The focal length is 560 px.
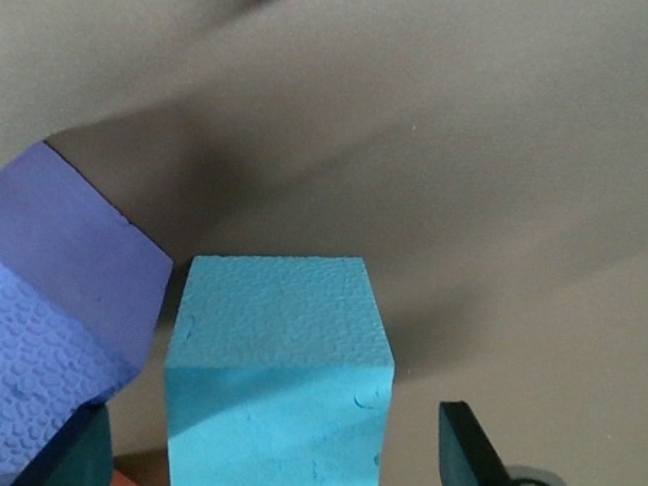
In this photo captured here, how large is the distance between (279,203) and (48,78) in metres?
0.079

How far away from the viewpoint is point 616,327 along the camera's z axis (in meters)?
0.214

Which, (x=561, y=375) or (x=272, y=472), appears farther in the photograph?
(x=561, y=375)

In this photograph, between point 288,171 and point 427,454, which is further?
point 427,454

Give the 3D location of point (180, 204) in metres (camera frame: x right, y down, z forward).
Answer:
(-0.047, -0.013, 0.181)

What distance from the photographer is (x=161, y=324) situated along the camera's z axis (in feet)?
0.659

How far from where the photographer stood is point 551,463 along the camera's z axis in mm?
244

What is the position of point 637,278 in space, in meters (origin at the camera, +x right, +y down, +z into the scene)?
(0.113, 0.013, 0.205)

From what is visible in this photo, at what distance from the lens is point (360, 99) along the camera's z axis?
0.170m

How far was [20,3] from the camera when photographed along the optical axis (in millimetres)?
151

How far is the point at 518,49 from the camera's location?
0.166 meters

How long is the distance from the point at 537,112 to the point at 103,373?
0.147 m

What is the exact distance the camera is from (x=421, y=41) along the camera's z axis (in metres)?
0.163

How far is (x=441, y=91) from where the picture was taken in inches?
6.69

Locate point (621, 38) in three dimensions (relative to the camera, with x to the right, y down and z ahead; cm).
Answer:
(9.0, -6.2, 16.6)

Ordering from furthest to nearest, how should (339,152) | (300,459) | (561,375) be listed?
(561,375)
(339,152)
(300,459)

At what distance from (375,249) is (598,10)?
0.328 ft

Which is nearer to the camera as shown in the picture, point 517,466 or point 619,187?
point 619,187

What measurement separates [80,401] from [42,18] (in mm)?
106

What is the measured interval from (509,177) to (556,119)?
0.075 feet

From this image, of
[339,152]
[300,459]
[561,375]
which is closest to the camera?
[300,459]

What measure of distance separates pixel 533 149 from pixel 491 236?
0.033 m

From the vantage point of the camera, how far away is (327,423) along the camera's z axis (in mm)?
150
